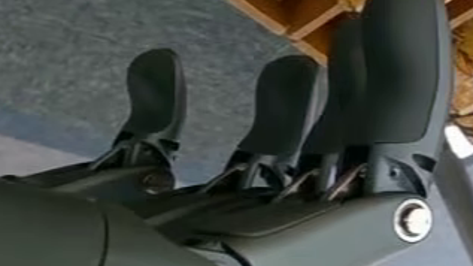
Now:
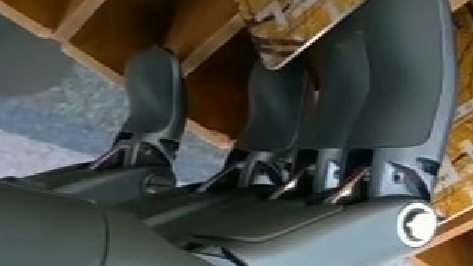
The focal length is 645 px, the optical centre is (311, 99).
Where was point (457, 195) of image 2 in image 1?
hidden
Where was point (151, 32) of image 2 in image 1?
out of view
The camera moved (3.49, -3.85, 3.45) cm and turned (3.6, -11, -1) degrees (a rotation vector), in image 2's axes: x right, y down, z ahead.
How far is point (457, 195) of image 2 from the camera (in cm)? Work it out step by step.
Same point in image 1: hidden, so can't triangulate
Estimated depth ≈ 16.1 cm
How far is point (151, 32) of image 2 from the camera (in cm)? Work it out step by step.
Same point in image 1: out of view, so can't triangulate
Estimated depth ≈ 19.1 cm
